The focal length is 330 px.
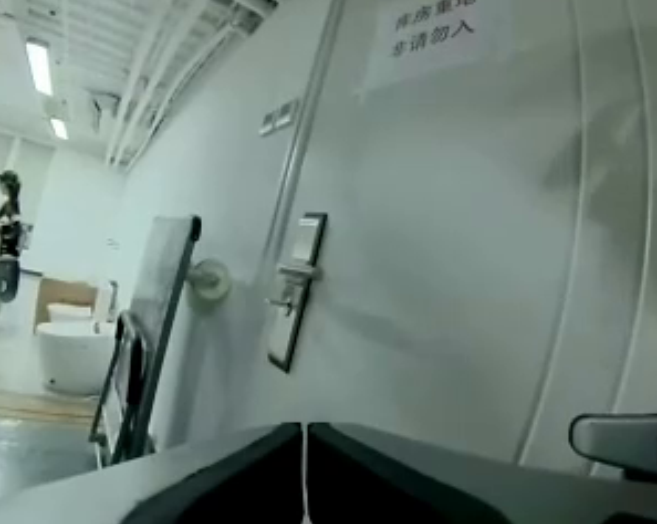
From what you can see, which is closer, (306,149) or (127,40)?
(306,149)

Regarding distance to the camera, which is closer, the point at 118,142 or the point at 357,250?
the point at 357,250

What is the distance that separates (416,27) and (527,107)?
1.063 feet

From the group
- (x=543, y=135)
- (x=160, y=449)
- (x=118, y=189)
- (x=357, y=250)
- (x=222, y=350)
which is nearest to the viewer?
(x=543, y=135)

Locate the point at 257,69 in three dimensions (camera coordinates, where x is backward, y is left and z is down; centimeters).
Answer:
(-129.8, 29.2, -83.2)

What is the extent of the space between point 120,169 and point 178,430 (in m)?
5.728

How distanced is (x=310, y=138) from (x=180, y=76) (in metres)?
1.997

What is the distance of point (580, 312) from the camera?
32.2cm

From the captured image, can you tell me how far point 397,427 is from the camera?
0.448 metres

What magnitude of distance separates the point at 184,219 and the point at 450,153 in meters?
0.740

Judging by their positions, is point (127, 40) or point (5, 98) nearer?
point (127, 40)

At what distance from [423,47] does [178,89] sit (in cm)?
267.4

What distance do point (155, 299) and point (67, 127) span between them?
5.180m

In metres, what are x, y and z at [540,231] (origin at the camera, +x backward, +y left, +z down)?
(-0.371, -0.255, -0.036)

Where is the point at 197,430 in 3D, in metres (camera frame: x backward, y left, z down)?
(-0.950, 0.407, 0.540)

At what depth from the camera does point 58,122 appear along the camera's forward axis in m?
3.853

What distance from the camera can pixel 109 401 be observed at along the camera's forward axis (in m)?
1.125

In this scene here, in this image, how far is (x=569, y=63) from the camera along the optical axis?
1.196 ft

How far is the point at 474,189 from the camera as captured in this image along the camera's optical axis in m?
0.445

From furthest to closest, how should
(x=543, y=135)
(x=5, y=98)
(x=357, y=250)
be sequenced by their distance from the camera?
(x=5, y=98)
(x=357, y=250)
(x=543, y=135)

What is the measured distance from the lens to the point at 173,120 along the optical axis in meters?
2.688

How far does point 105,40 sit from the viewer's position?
2147 millimetres

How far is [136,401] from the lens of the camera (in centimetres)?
83.7
